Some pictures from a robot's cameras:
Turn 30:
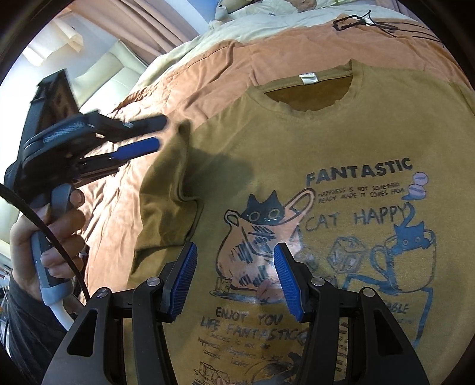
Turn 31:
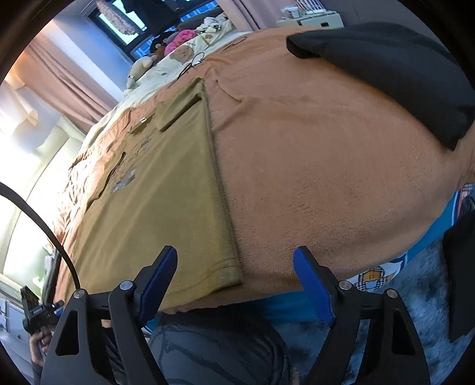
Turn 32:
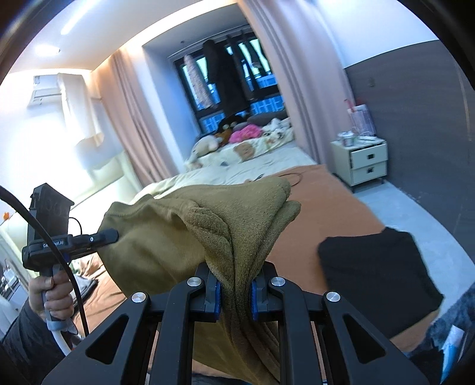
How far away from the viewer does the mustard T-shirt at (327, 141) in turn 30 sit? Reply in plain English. The distance from the camera to the mustard T-shirt at (327, 141) in turn 30 comes out to 0.207 metres.
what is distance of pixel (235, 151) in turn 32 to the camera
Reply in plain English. The distance from the camera to pixel (235, 151) in turn 32 comes out to 1.918 metres.
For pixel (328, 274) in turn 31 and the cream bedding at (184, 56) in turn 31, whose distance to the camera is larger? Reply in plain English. In terms of distance to the camera, between pixel (328, 274) in turn 31 and the cream bedding at (184, 56) in turn 31 the larger belongs to the cream bedding at (184, 56) in turn 31.
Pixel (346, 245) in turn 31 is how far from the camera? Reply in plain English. Measured from the camera, pixel (346, 245) in turn 31 is 0.111 metres away.
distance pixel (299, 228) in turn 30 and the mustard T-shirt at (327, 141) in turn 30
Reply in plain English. The direct distance between pixel (299, 228) in turn 30 and the mustard T-shirt at (327, 141) in turn 30 works out to 0.114 metres.
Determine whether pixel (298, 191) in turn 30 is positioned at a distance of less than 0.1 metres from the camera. nope
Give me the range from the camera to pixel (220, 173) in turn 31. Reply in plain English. From the lens, pixel (220, 173) in turn 31 is about 0.202 metres away.
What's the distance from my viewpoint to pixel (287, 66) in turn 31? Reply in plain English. Along the camera's viewing axis, pixel (287, 66) in turn 31 is 0.262 metres out.
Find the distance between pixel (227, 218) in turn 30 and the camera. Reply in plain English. From where the picture was taken, pixel (227, 218) in turn 30 is about 0.234 metres away.
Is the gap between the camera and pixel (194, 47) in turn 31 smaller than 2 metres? yep
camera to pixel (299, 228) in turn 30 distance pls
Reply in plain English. The range from the camera to pixel (299, 228) in turn 30 is 0.180 metres.
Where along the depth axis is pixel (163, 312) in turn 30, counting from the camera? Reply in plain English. The distance from the camera to pixel (163, 312) in turn 30 is 0.061 metres.
